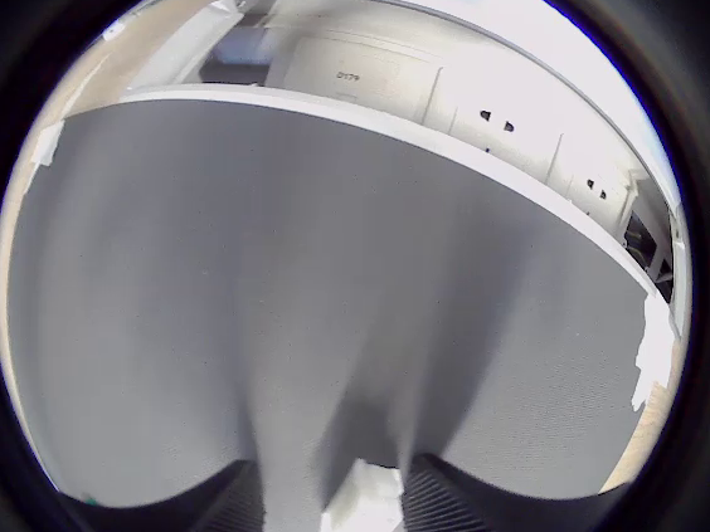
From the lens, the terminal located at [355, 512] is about 0.05 m away.
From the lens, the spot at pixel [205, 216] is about 0.08 m away.
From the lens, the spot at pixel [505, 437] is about 0.07 m away.
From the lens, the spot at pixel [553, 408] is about 0.07 m away.
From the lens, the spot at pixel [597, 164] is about 0.16 m away.
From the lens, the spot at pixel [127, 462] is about 0.07 m away.
